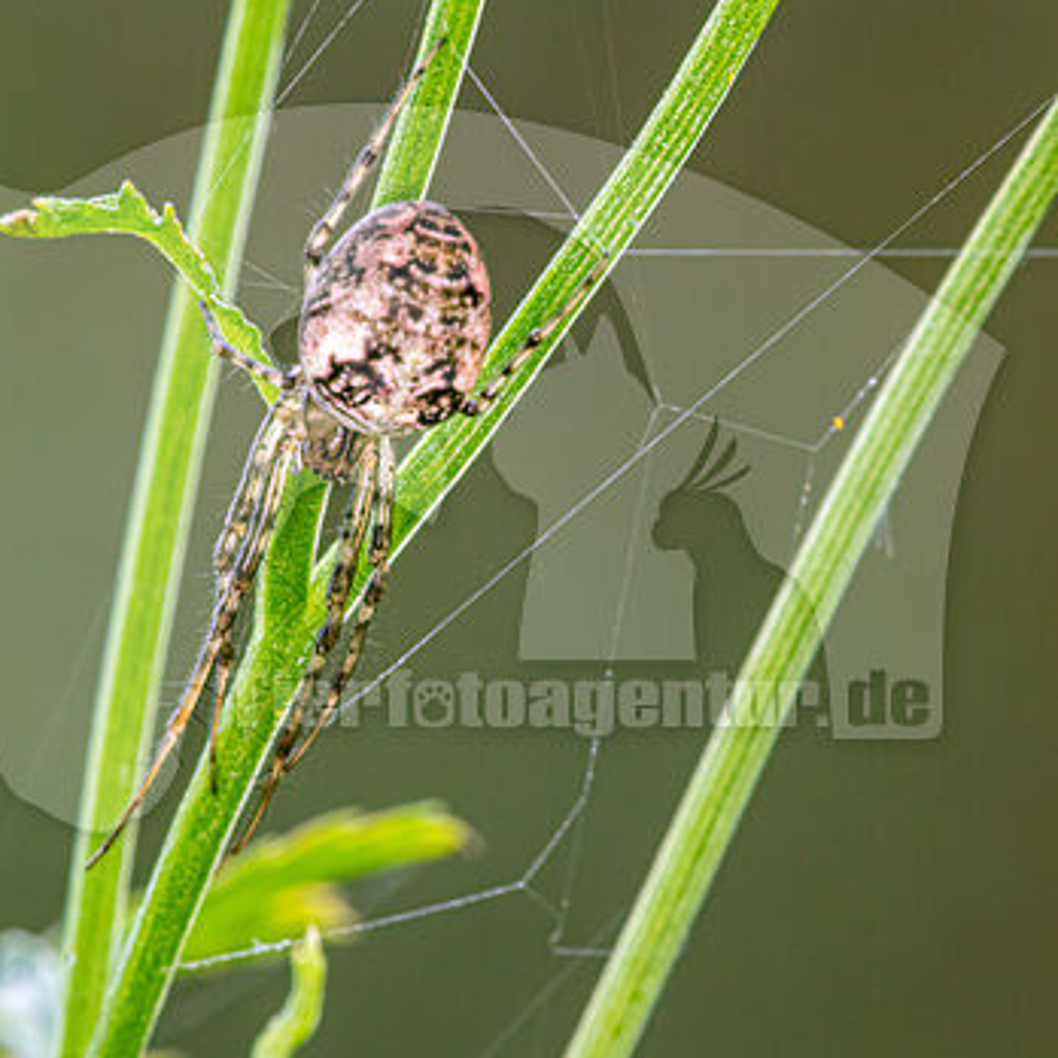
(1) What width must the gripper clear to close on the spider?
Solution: 0.3 inches, roughly.
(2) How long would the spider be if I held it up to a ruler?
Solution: It comes to about 0.9 inches.
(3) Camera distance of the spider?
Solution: About 2.9 inches.
